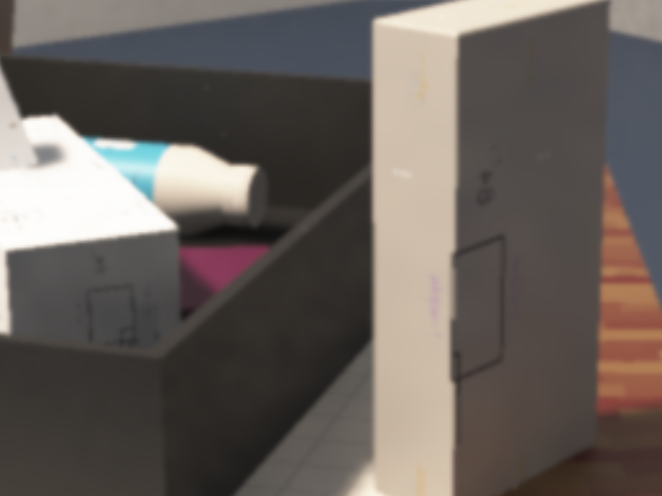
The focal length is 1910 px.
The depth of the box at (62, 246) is 74.6 centimeters.
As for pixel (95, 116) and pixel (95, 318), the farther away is pixel (95, 116).
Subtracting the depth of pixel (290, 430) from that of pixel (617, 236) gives 23.5 centimeters.
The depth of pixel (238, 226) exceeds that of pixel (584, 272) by 29.1 centimeters.
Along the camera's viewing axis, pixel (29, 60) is 104.5 centimeters out.
